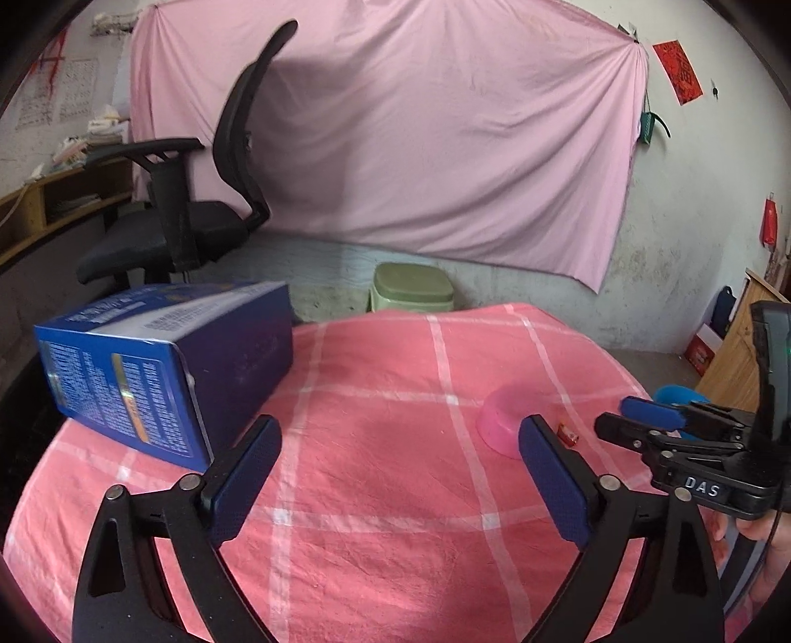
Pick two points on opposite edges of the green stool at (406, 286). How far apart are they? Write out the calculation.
Physical size ≈ 24.1 cm
Opposite edges: (370, 286), (453, 287)
Size in pixels = √((453 - 370)² + (287 - 286)²) = 83 px
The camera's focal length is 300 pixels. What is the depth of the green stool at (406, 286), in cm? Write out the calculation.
Distance = focal length × physical size / size in pixels = 300 × 24.1 / 83 = 87.1 cm
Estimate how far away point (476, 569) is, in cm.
10.1
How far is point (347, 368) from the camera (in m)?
0.221
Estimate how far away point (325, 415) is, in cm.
17.2
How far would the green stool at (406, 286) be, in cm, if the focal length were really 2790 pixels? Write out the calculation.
Distance = focal length × physical size / size in pixels = 2790 × 24.1 / 83 = 810.1 cm
